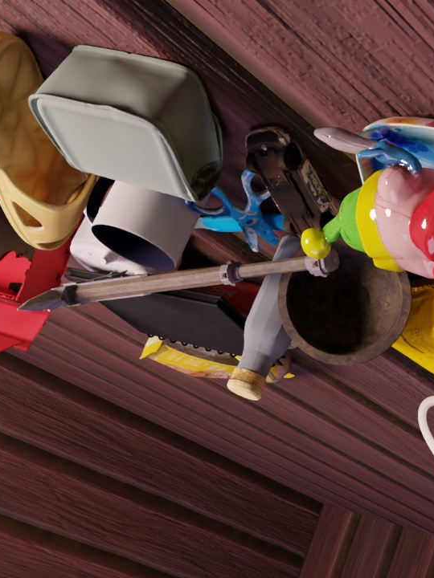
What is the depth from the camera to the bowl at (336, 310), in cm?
68.5
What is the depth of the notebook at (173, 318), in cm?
88.2
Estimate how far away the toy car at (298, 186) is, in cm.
59.3
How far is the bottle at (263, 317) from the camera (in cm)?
72.9
